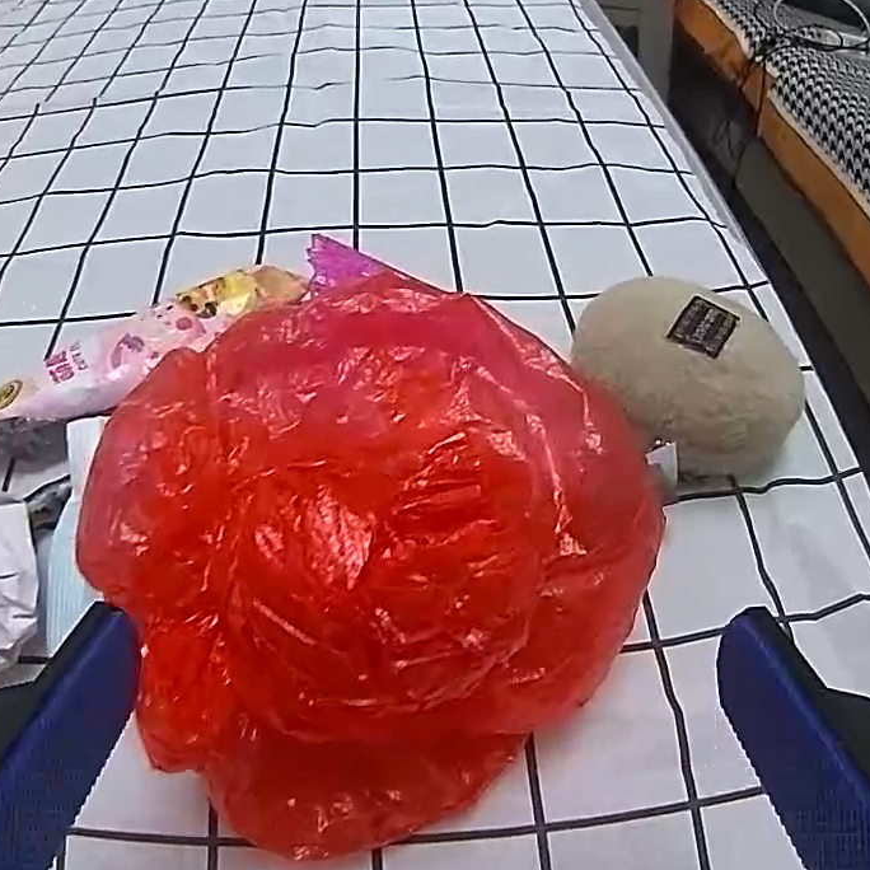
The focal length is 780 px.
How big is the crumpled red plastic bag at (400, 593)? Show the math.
True size ≈ 11.6 cm
Edge pixels: (184, 350), (531, 740)
Apparent size = sqrt((531 - 184)^2 + (740 - 350)^2) = 522 px
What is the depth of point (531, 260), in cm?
30.5
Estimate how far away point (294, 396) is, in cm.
15.1
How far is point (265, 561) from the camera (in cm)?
12.9
